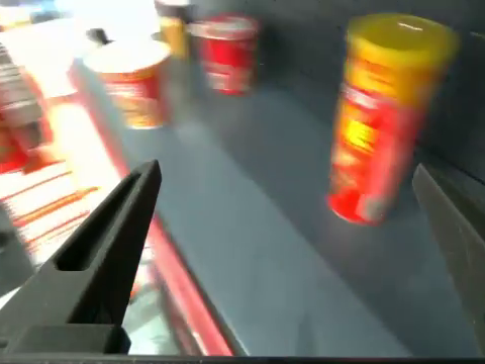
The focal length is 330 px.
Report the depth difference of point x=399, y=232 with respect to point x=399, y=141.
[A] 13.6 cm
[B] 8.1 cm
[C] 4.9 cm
[B] 8.1 cm
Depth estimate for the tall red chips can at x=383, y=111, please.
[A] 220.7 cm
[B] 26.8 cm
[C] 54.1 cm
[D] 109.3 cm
[B] 26.8 cm
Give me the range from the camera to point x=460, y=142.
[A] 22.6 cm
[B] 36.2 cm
[B] 36.2 cm
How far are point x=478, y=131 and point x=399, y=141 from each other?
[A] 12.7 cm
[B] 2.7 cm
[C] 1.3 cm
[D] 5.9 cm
[A] 12.7 cm
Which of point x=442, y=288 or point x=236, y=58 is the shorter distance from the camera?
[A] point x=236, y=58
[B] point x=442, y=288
[B] point x=442, y=288
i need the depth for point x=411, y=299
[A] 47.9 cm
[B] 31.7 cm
[B] 31.7 cm
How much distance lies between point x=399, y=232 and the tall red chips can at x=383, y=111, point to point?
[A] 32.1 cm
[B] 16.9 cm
[B] 16.9 cm
